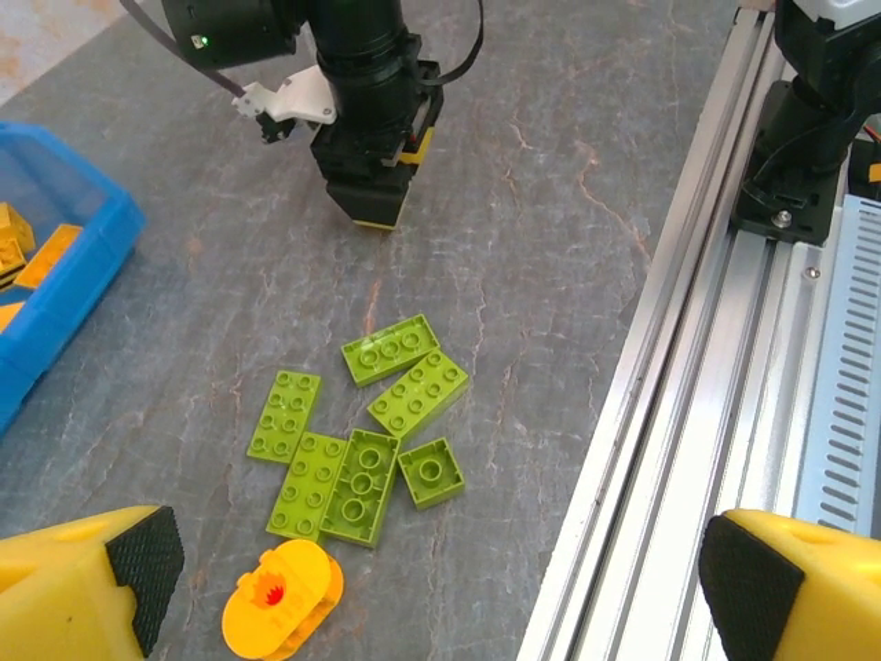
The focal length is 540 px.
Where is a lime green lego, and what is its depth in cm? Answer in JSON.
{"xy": [395, 347], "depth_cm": 38.8}
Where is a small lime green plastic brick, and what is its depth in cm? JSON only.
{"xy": [292, 400], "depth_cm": 36.3}
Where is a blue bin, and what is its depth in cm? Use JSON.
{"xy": [50, 185], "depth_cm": 41.8}
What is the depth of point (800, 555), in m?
0.071
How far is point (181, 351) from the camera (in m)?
0.406
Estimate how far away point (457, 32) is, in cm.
61.4
